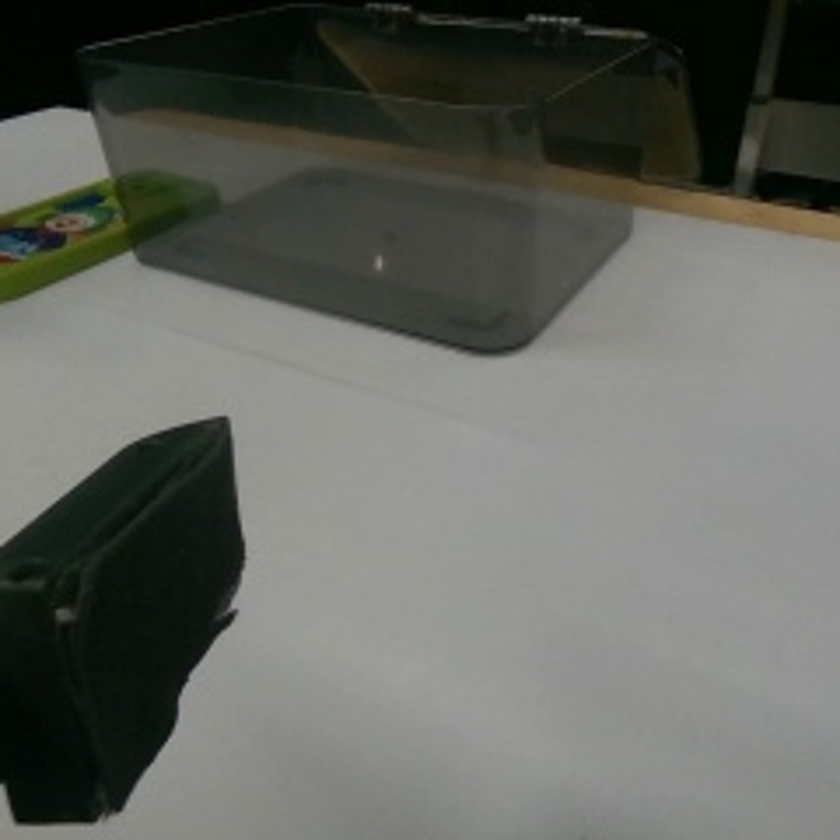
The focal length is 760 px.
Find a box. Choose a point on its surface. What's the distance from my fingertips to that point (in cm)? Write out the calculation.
Where the fingertips would meet: pixel (538, 463), depth ≈ 11.2 cm
Box: pixel (400, 138), depth ≈ 27.3 cm
Forward = object depth - fingertip depth = 27.3 - 11.2 = 16.1 cm
Right of the fingertips ≈ -3.7 cm
Down from the fingertips ≈ -10.7 cm
Distance = √(forward² + right² + down²) = √(16.1² + (-3.7)² + (-10.7)²) = 19.7 cm
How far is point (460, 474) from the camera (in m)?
0.253
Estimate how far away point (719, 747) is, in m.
0.174
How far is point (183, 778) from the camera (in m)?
0.169
